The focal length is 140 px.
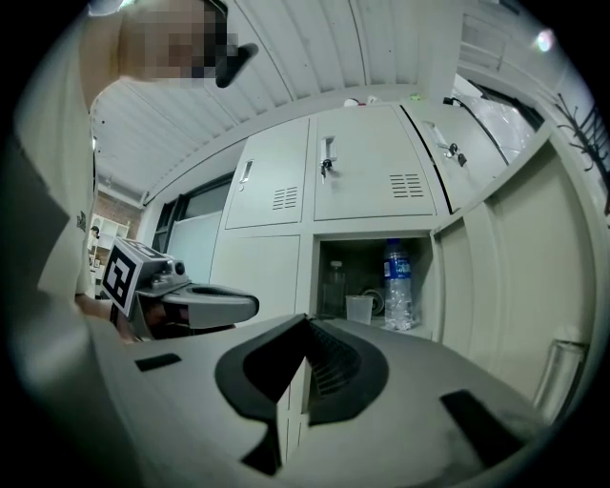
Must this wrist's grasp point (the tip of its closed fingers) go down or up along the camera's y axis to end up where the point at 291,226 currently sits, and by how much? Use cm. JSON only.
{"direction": "up", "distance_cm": 8.9}

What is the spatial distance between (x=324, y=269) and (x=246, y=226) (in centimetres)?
29.4

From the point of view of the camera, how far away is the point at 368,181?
0.296 m

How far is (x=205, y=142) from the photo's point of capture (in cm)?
149.0

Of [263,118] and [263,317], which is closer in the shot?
[263,317]

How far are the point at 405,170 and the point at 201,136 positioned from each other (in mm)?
2294

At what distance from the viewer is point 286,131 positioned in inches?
17.72

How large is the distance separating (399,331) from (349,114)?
63.5cm

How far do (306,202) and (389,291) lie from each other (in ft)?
0.968

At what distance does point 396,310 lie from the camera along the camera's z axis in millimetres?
285

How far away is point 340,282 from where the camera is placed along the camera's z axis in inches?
18.32

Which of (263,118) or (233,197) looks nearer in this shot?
(233,197)

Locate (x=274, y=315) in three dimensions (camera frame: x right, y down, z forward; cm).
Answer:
(-6.9, 16.2, 28.9)

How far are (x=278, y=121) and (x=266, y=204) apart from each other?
1339 mm

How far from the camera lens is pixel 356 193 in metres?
0.298

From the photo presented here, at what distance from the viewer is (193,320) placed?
117 millimetres

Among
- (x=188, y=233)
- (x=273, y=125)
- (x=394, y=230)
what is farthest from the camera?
(x=188, y=233)

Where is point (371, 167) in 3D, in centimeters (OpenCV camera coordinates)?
(15.5, -17.7, 30.1)

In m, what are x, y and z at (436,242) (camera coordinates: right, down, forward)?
(0.245, 0.002, 0.216)

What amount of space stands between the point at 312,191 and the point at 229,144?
173.0cm

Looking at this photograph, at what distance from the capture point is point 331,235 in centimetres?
30.4

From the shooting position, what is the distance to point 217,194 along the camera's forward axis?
1.861 metres

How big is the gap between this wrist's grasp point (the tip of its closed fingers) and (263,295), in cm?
23.4

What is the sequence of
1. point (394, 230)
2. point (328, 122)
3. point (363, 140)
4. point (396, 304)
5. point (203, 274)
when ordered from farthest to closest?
point (203, 274), point (328, 122), point (363, 140), point (396, 304), point (394, 230)

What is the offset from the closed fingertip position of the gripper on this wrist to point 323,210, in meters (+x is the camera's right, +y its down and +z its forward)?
(0.047, -0.124, 0.209)

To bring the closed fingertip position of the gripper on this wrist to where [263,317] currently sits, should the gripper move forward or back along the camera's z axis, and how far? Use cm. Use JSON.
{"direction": "forward", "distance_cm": 18.9}
